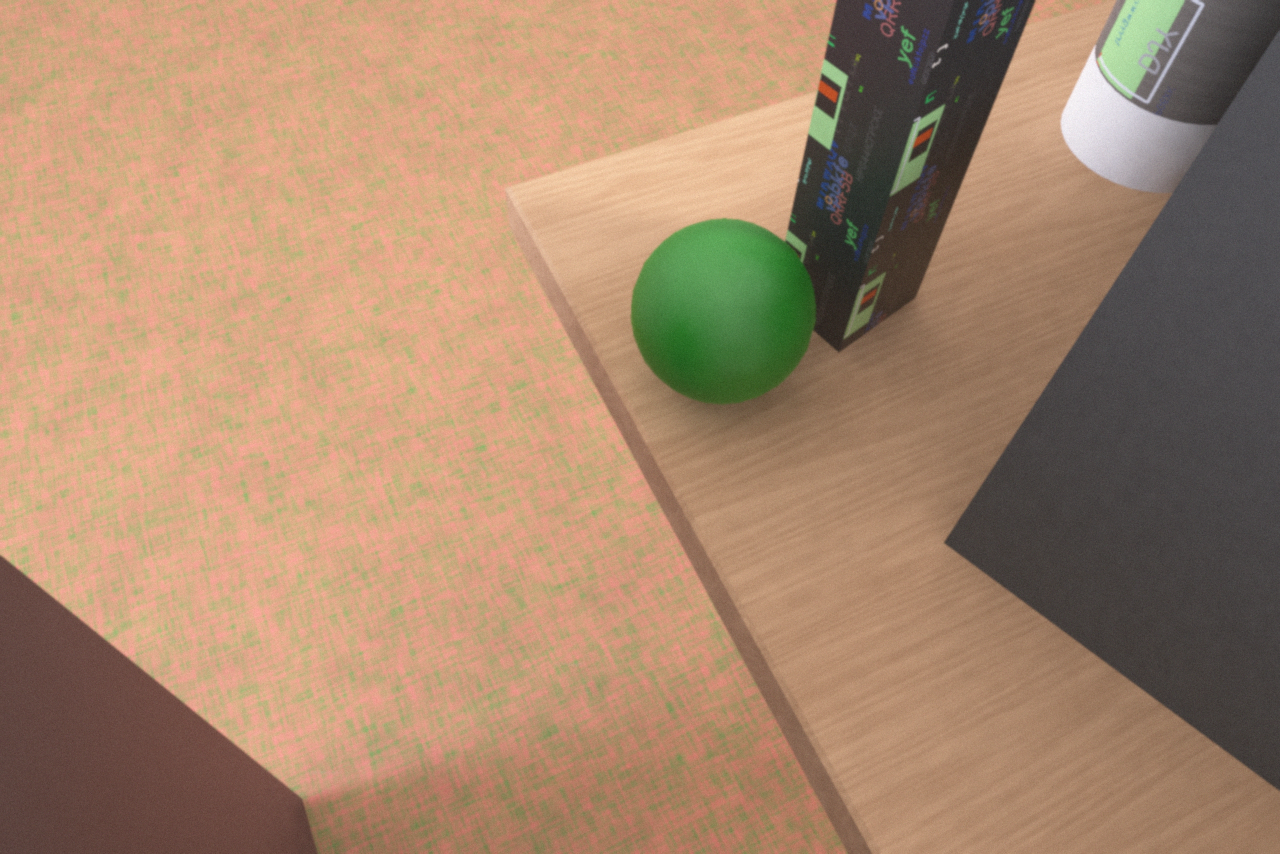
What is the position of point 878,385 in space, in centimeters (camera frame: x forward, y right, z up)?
(39.9, 9.6, 1.7)

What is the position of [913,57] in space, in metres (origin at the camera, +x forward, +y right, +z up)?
(0.291, 0.080, 0.108)

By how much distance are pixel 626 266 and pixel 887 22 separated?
0.544ft

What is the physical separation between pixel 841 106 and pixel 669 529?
900 millimetres

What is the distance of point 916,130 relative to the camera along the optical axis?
310mm

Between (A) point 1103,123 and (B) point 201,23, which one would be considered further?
(B) point 201,23

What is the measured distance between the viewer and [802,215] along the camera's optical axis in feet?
1.231

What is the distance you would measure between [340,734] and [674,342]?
0.862 meters

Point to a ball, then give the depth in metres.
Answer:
(723,311), 0.339 metres

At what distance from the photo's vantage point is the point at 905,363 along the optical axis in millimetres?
405

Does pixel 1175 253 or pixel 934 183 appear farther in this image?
pixel 934 183

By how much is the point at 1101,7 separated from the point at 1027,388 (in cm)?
26.6

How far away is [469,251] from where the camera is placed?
56.02 inches

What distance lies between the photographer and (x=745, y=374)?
1.147ft

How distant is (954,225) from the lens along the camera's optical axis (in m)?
0.447

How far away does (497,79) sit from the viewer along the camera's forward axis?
162.1 centimetres

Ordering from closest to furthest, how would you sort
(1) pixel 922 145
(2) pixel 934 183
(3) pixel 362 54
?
(1) pixel 922 145 < (2) pixel 934 183 < (3) pixel 362 54

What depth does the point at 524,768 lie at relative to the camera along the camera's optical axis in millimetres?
1044
